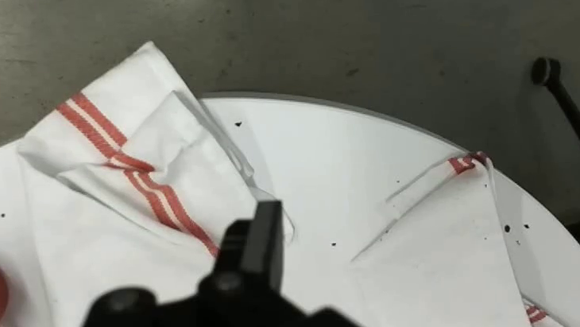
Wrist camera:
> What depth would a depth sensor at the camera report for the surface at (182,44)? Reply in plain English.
It's about 4.0 feet away.
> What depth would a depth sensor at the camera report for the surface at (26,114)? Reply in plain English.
It's about 4.1 feet away.
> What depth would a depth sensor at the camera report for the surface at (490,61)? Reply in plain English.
It's about 4.1 feet away.
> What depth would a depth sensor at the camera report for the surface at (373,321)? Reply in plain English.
It's about 1.8 feet away.
